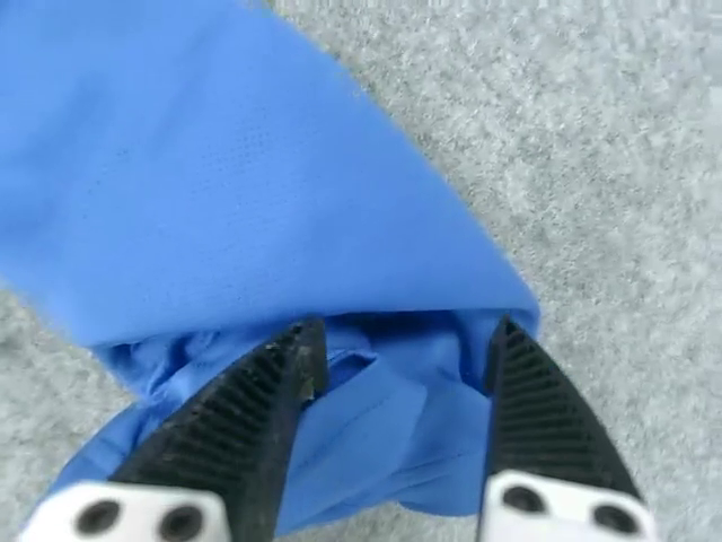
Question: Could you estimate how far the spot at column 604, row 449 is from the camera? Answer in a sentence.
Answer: The camera sees the spot at column 604, row 449 at a depth of 8.7 centimeters.

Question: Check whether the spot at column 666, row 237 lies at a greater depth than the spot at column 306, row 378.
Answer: Yes

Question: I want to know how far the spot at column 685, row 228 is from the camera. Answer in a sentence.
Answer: Seen from the camera, the spot at column 685, row 228 lies at a depth of 22.0 centimeters.

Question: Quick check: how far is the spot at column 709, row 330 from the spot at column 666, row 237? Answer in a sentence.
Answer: The straight-line distance between the spot at column 709, row 330 and the spot at column 666, row 237 is 5.7 centimeters.

